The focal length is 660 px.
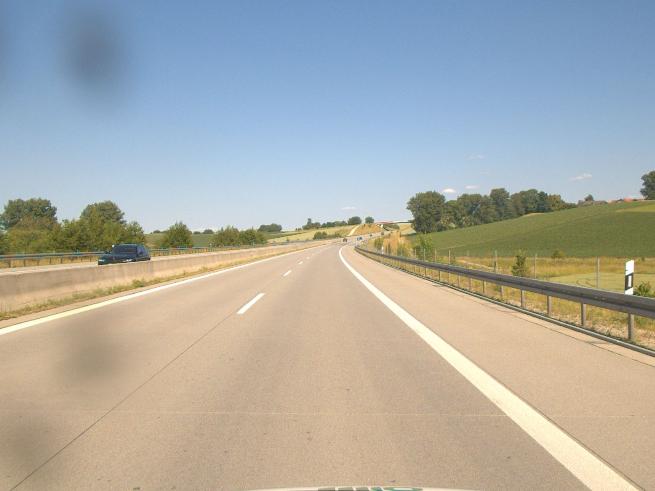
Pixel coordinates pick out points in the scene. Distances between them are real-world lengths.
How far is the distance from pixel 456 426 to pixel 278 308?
10491 mm

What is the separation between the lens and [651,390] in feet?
23.5

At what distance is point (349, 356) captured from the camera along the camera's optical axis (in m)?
9.09

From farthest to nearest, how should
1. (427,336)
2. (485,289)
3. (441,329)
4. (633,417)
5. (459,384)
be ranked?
(485,289), (441,329), (427,336), (459,384), (633,417)

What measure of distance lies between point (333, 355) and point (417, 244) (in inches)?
2644

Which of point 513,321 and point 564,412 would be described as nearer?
point 564,412

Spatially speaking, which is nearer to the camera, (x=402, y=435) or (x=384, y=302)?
(x=402, y=435)

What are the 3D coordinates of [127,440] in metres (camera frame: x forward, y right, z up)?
(5.15, -1.55, -1.44)

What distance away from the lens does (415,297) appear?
19498mm

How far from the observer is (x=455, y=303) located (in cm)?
1789

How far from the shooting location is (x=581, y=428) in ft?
18.5

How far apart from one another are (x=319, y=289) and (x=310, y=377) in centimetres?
1512

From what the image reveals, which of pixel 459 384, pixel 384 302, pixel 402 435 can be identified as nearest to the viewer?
pixel 402 435

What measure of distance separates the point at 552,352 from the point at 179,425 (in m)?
6.10

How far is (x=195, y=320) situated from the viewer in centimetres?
1319

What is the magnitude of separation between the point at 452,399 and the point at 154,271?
21.2 m

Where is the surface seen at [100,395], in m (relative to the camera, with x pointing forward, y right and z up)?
(6.71, -2.29, -1.44)

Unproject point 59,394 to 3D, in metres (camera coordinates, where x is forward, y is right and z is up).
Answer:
(6.70, -2.70, -1.43)

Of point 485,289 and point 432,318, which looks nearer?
point 432,318

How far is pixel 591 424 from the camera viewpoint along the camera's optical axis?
5800 millimetres

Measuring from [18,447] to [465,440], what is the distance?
341 centimetres

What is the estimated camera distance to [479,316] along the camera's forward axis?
14608 millimetres

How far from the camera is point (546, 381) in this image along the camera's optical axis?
7570mm
